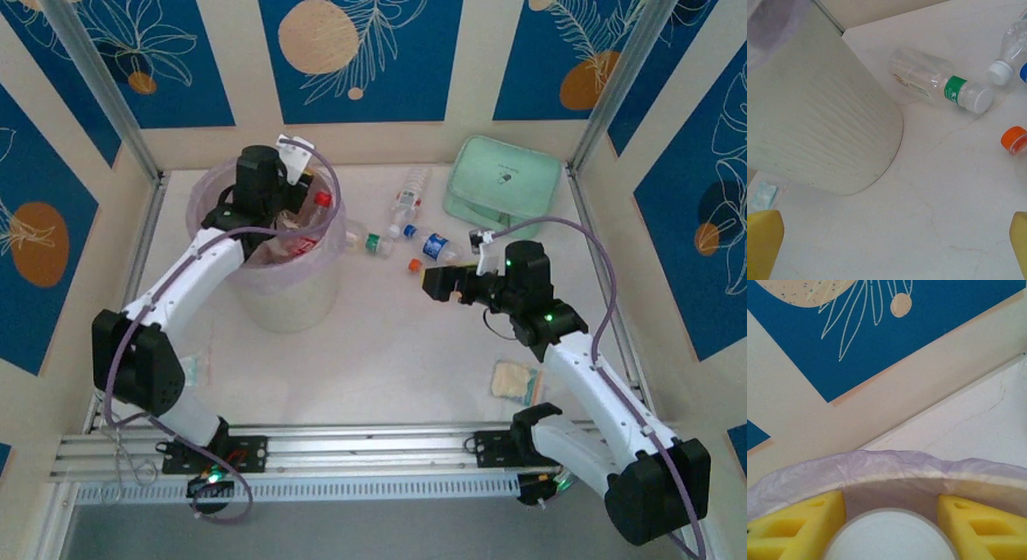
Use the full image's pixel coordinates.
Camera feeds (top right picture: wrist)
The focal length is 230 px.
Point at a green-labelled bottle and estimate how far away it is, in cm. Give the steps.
Location: (941, 81)
Endpoints: (933, 102), (947, 60)
Size in pixels = sqrt((947 - 933)**2 + (102 - 60)**2) = 44 px
Real size ~ 7.2 cm
Distance = focal length * real size / size in pixels = 230 * 7.2 / 44 = 37.6 cm
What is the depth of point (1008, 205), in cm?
26.3
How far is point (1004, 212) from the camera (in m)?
0.262
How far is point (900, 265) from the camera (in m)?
0.302
